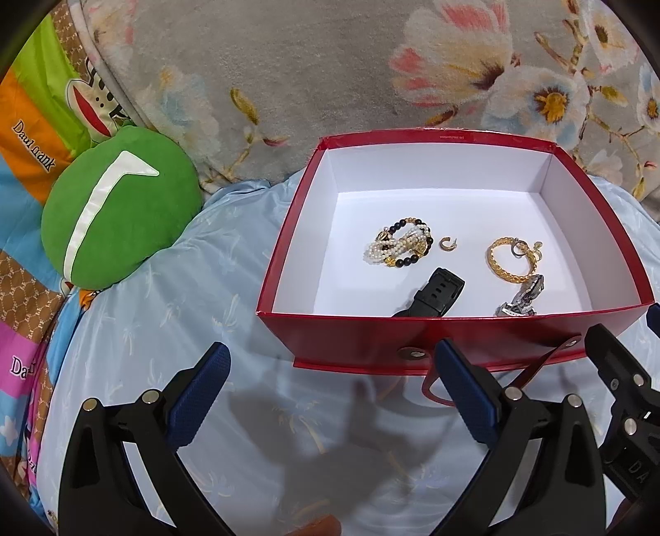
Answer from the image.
Say the depth of the silver watch at (x=522, y=297). I need it in cm. Roughly is fine. 19
Estimate how far from the lens the grey floral blanket at (x=330, y=70) is. I need it in cm. Roughly is fine. 26
How much is the distance from the grey floral blanket at (x=330, y=70) to the silver watch at (x=522, y=297)? I need it in cm. Roughly is fine. 35
Estimate how far from the lens the spot at pixel (x=241, y=84) is. I need it in cm. Roughly is fine. 28
does the camera sit more than 20 centimetres from the green round cushion at (x=115, y=206) Yes
What depth would a depth sensor at the camera report for the black watch at (x=437, y=292)? I need it in cm. Roughly is fine. 18
At what distance from the camera does the small gold ear cuff at (x=446, y=243) appear? I need it in cm. Roughly is fine. 26
